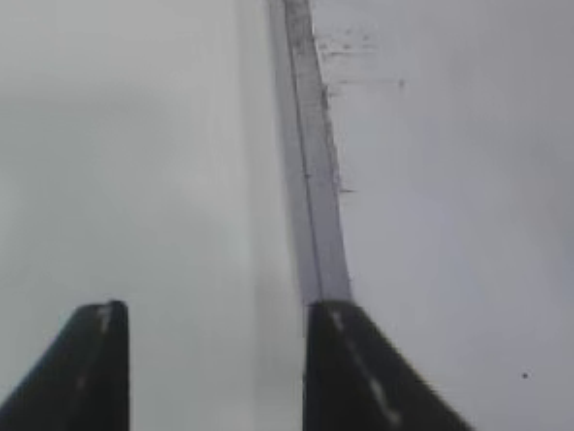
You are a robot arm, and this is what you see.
**hey which is further back, the spot at (28, 329) or the spot at (384, 14)**
the spot at (384, 14)

**Could you figure out which of the spot at (66, 416) and the spot at (31, 197) is farther away?**
the spot at (31, 197)

**I want to know how far the spot at (111, 39) is from the camera.**
0.427 m

**What's the depth of the spot at (113, 39) in this frame?**
0.427 m

**What's the depth of the spot at (382, 364) in this frame?**
0.102 m

**In the actual world, the spot at (66, 416) is how far from the spot at (113, 39)?**
0.357 m

**Find the real distance, not the image one, between the spot at (384, 14) and the spot at (111, 39).**
0.124 m

